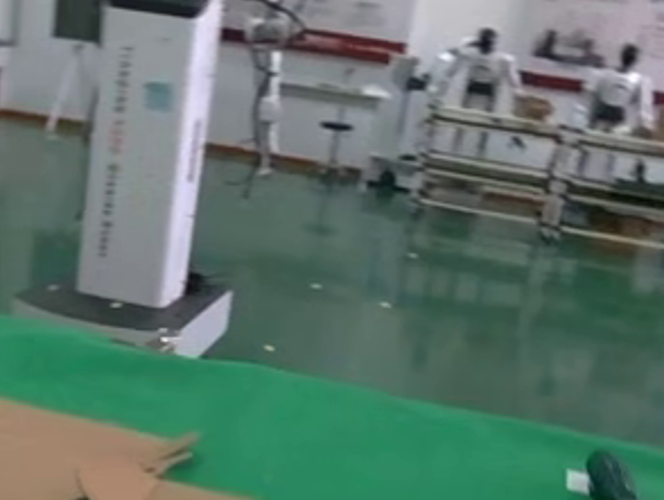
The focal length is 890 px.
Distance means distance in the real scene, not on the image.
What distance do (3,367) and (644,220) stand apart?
5.997 metres

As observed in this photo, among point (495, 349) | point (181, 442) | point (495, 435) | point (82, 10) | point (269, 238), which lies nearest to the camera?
point (181, 442)

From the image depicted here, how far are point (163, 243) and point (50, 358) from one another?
1.805m

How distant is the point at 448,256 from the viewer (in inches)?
203.23

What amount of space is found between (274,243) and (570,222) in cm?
245.4

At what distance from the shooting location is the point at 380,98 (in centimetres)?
653.4

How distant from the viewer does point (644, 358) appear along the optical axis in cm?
395.7

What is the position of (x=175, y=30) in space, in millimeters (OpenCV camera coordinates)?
(-433, -596, 2444)

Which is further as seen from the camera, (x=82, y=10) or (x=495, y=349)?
(x=82, y=10)

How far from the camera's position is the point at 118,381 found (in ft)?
2.396

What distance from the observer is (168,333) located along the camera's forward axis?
2.380 m

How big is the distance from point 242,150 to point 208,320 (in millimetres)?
3634

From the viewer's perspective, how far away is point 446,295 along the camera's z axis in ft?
14.514

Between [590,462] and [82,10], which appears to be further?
[82,10]

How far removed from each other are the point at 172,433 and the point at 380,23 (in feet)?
20.480

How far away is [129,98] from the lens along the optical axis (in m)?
2.476

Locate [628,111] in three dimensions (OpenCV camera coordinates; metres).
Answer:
(1.951, -0.900, 6.153)

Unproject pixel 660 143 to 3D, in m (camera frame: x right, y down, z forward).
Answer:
(2.100, -0.671, 5.979)

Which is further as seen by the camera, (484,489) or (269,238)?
(269,238)

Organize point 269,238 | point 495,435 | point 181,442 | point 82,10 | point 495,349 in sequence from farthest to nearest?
point 82,10, point 269,238, point 495,349, point 495,435, point 181,442

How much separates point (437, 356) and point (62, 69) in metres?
4.637

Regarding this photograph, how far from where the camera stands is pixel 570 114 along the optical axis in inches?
259.08

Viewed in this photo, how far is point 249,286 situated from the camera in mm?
4010
